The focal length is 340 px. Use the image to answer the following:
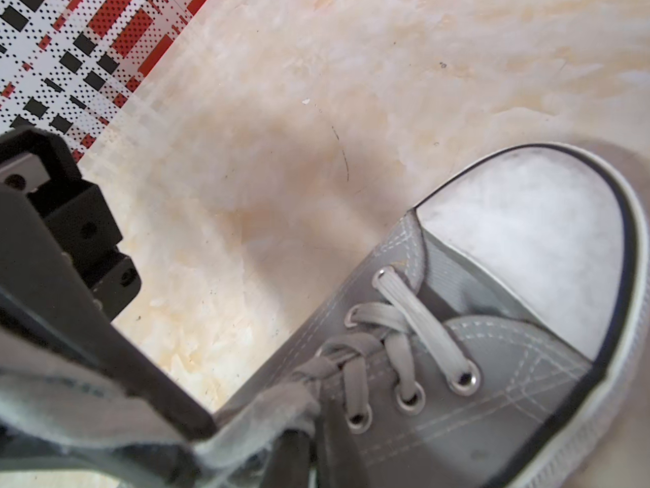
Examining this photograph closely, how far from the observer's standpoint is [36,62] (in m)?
0.432

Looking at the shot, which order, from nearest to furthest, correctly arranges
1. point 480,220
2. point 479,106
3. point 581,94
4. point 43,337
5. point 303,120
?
1. point 43,337
2. point 480,220
3. point 581,94
4. point 479,106
5. point 303,120

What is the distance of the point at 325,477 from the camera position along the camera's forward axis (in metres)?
0.069

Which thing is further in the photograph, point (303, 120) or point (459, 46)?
point (303, 120)

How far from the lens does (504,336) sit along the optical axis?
0.103m

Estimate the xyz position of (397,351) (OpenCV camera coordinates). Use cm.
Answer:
(2.2, 3.1, 11.0)

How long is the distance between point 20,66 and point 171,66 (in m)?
0.206

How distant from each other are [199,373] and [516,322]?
17.5 centimetres

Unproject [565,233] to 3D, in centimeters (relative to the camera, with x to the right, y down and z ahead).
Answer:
(7.3, -0.3, 10.8)

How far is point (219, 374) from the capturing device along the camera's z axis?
198 millimetres

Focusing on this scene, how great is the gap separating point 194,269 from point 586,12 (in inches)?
10.42

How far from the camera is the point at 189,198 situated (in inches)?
11.23

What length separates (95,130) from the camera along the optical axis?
1.674 ft

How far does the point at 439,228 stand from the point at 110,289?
127mm

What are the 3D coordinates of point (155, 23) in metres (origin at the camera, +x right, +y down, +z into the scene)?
(-0.251, -0.305, 0.483)

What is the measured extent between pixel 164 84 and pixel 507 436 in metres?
0.468

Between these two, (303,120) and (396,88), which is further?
(303,120)

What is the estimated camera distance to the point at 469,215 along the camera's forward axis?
0.408 feet

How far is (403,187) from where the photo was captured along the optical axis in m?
0.182

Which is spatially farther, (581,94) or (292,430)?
(581,94)

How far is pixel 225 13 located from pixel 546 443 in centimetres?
46.9

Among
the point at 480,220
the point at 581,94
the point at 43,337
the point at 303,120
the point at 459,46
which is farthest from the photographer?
the point at 303,120

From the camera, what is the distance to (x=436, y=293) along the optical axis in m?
0.116
